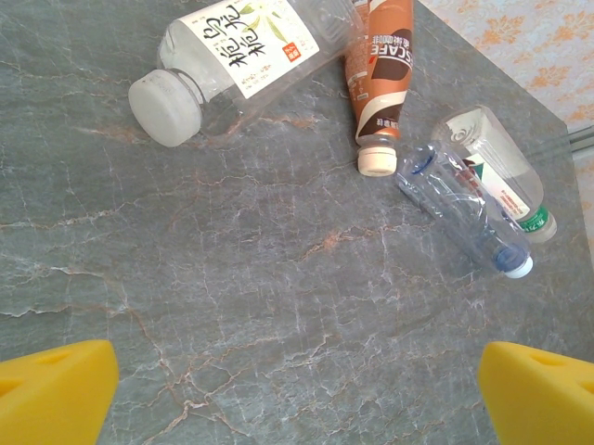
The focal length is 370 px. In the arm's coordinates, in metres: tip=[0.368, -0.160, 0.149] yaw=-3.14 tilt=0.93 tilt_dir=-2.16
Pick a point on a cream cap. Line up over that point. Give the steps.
Cream cap: at (378, 161)
Spot straight below the gripper: (151, 342)
Error right in the picture ~ 0.160 m
Error up in the picture ~ 0.140 m
Picture right, in the arm's axes = (cos(yaw), sin(yaw)) = (cos(-3.14), sin(-3.14)) = (-1.000, -0.002)
Picture up, in the arm's axes = (-sin(yaw), cos(yaw)) = (0.002, -1.000)
Move = error right * picture right + error up * picture up = 0.160 * (-1.000, -0.002) + 0.140 * (0.002, -1.000) = (-0.160, -0.140) m
New position = tip + move = (0.368, -0.160) + (-0.160, -0.140) = (0.208, -0.300) m
Distance to move = sqrt((-0.160)**2 + (-0.140)**2) = 0.213 m
Already lined up (within 0.02 m)? 0.213 >= 0.02, so no
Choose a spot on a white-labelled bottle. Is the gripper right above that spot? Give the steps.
White-labelled bottle: at (487, 148)
Spot straight below the gripper: (151, 342)
Error right in the picture ~ 0.269 m
Error up in the picture ~ 0.167 m
Picture right, in the arm's axes = (cos(yaw), sin(yaw)) = (cos(-3.14), sin(-3.14)) = (-1.000, -0.002)
Picture up, in the arm's axes = (-sin(yaw), cos(yaw)) = (0.002, -1.000)
Move = error right * picture right + error up * picture up = 0.269 * (-1.000, -0.002) + 0.167 * (0.002, -1.000) = (-0.269, -0.168) m
New position = tip + move = (0.368, -0.160) + (-0.269, -0.168) = (0.099, -0.328) m
Distance to move = sqrt((-0.269)**2 + (-0.168)**2) = 0.317 m
Lined up (within 0.02 m)? 0.317 >= 0.02, so no
